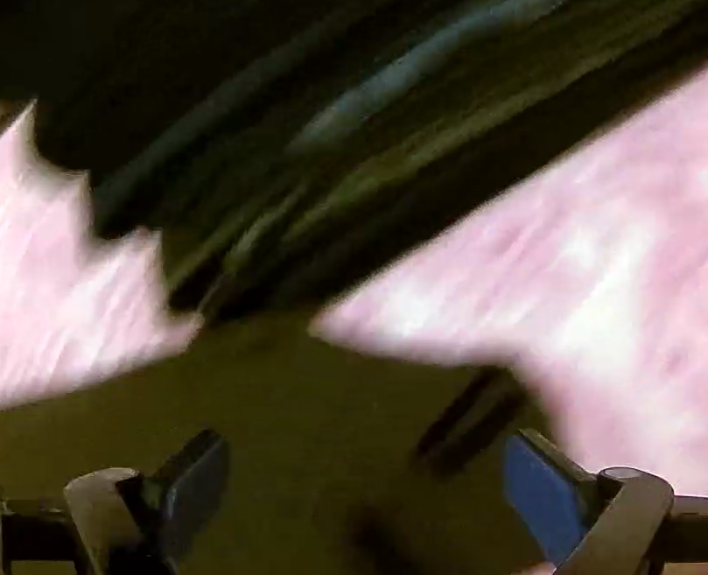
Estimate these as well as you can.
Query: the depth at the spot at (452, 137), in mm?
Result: I'd say 264 mm.
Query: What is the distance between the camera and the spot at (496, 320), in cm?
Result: About 25.9 cm from the camera.
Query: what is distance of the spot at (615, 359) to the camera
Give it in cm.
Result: Close to 23.2 cm.
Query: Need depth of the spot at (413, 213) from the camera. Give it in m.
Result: The spot at (413, 213) sits about 0.277 m away.
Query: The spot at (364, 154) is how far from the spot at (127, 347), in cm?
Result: Around 16.3 cm.
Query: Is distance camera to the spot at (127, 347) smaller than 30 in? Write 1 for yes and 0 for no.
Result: 1
